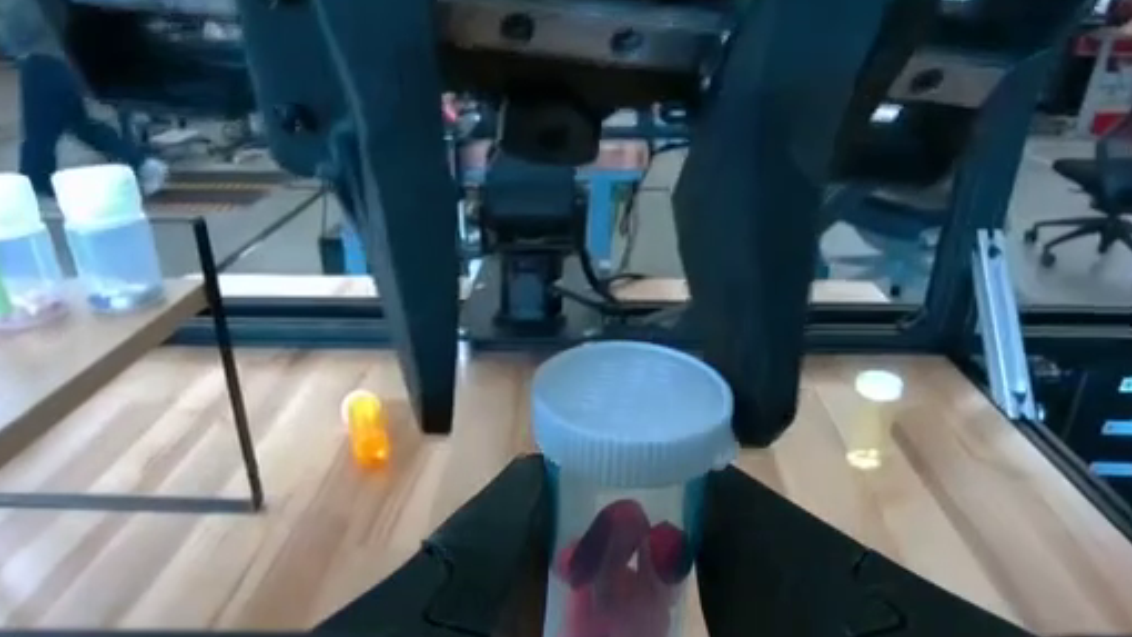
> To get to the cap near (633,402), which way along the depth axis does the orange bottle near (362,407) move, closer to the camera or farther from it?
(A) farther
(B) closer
(B) closer
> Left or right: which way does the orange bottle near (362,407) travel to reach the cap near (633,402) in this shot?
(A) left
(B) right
(B) right
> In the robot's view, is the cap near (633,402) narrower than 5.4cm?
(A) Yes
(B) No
(A) Yes
